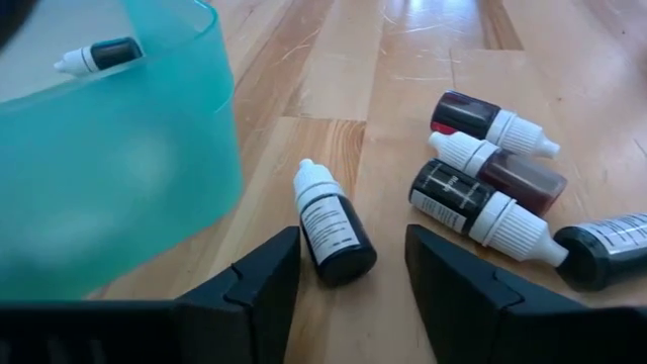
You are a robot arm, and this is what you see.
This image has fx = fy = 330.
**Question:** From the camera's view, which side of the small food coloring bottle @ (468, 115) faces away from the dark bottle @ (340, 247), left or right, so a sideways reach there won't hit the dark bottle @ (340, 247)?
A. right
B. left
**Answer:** A.

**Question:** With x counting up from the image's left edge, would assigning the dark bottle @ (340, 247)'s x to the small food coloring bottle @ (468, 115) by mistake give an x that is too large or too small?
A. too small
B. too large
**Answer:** A.

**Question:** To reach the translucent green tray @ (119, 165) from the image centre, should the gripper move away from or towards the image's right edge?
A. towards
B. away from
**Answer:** B.

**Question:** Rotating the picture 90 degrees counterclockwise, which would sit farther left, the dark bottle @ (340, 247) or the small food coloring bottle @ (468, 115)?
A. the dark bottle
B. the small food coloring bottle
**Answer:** B.

